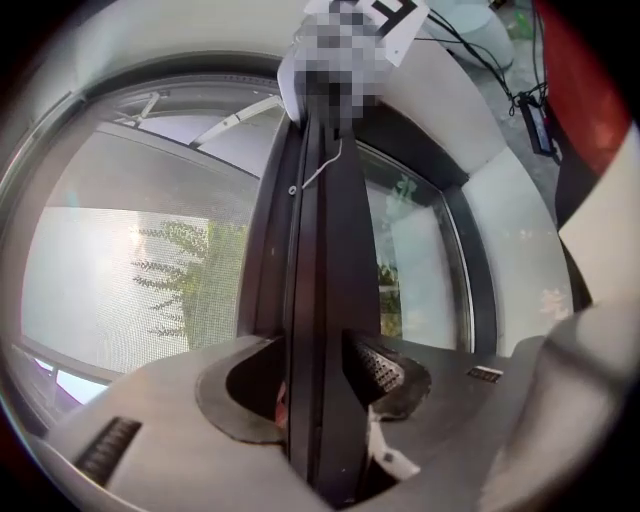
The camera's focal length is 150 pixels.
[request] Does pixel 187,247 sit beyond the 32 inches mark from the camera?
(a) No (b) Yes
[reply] a
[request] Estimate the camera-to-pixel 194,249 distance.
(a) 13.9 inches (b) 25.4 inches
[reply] a
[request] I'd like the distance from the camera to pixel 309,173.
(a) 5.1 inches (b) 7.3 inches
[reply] a
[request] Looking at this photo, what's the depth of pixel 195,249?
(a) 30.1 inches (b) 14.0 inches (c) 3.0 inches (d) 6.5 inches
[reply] b
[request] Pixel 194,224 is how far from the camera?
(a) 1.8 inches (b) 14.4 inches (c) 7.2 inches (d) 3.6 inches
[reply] b
